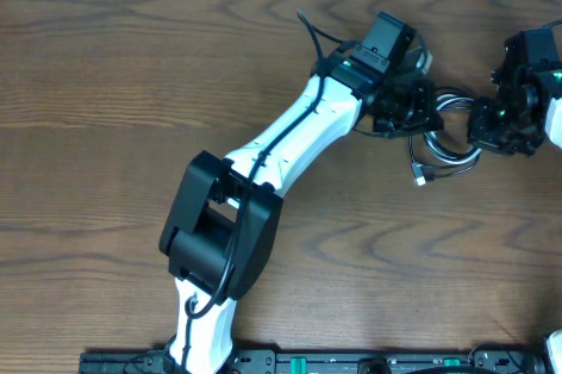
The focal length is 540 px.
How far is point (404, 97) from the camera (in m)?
0.735
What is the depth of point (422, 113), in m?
0.741
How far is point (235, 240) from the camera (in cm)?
48.8
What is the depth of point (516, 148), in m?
0.781
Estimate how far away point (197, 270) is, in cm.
51.5
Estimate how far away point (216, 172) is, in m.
0.490
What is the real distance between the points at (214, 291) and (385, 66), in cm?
33.4
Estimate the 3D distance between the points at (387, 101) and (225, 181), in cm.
28.8
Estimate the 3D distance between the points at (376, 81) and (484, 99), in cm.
23.6
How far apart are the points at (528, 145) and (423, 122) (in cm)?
17.0
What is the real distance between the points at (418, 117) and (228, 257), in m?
0.360
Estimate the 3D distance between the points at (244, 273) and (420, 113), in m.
0.362
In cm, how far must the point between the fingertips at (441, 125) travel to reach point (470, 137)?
7.0
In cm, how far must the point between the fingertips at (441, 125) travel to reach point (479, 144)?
7.1
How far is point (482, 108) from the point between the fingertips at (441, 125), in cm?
7.6
